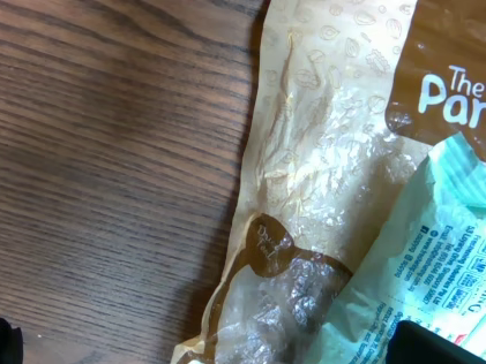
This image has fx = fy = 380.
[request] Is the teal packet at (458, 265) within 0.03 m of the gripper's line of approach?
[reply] No.
